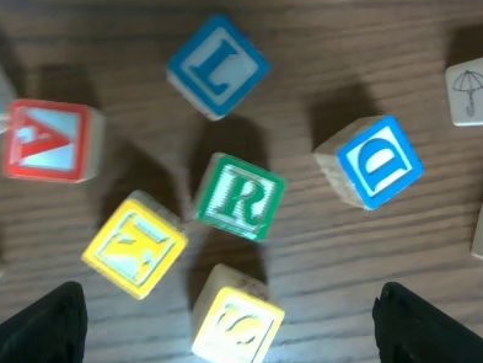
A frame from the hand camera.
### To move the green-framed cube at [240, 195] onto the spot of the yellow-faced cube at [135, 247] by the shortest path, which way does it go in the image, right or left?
Left

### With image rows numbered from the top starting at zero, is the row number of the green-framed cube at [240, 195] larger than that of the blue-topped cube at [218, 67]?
Yes

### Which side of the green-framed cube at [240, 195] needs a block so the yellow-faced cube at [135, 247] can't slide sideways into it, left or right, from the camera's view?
Left

